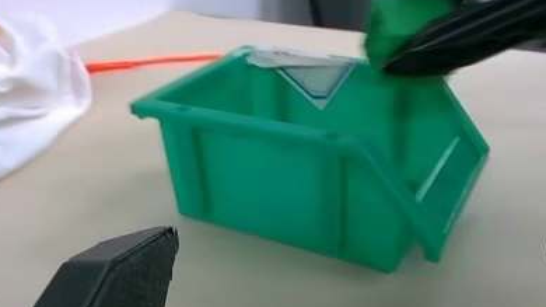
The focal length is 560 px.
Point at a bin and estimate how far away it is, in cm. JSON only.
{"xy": [349, 163], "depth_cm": 26.3}
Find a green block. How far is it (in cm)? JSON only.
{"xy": [399, 16], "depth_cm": 25.6}
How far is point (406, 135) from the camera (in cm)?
36.1
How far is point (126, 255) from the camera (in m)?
0.079
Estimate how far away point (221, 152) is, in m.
0.300
